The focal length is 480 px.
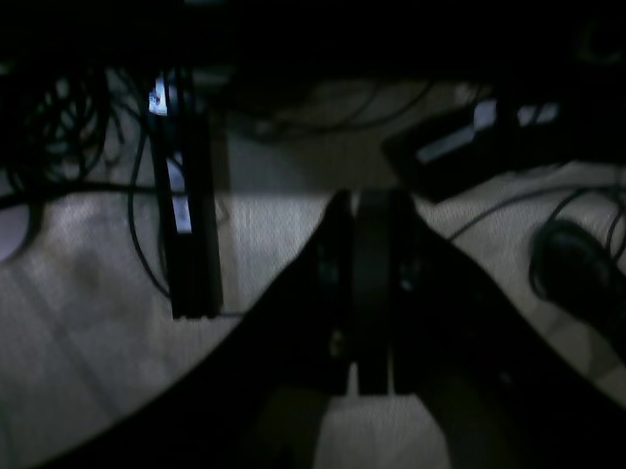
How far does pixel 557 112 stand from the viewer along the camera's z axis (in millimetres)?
635

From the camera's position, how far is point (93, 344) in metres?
0.853

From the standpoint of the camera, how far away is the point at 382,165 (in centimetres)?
75.8

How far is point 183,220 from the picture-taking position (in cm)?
76.1

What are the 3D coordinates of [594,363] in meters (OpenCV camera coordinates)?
(0.519, 0.239, 0.805)

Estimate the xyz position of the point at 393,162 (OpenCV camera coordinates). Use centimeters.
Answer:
(12.9, -11.4, 75.5)

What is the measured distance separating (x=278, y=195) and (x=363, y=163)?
0.142 metres

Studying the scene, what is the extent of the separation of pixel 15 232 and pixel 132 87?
0.275 meters

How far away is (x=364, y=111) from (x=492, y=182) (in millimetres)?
229

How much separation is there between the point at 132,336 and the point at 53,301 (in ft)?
0.410

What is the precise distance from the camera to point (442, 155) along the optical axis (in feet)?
2.285

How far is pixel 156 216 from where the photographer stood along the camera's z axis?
77.8 centimetres

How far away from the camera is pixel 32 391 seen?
0.884 meters

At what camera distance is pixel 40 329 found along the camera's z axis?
0.850 m

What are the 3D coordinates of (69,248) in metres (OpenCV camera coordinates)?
(-0.356, 0.023, 0.807)

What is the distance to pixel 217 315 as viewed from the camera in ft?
2.692

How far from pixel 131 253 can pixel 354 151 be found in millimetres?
375

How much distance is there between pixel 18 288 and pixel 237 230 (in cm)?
33.8
